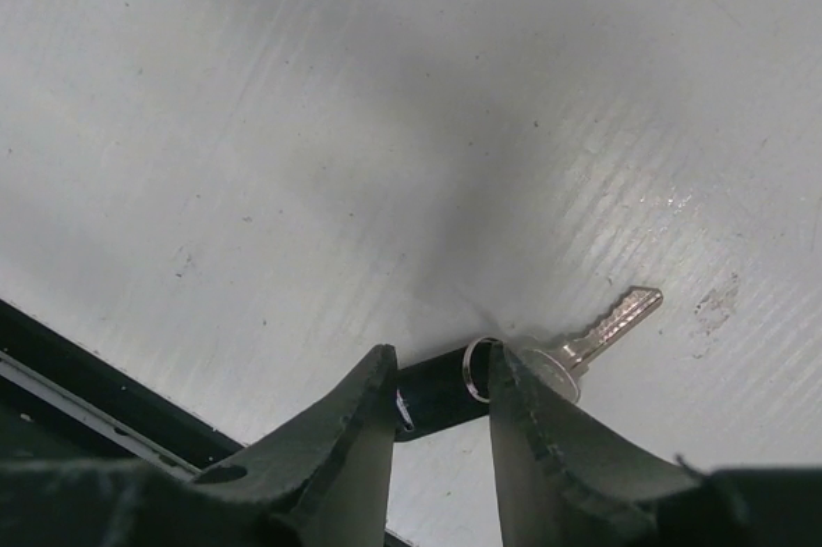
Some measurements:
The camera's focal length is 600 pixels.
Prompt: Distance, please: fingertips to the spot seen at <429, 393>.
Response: 22 millimeters

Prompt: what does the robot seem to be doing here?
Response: It seems to be picking up or putting down a key with a black tag attached.

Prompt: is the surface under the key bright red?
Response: No, the surface is a whitish grey.

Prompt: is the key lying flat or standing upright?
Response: lying flat

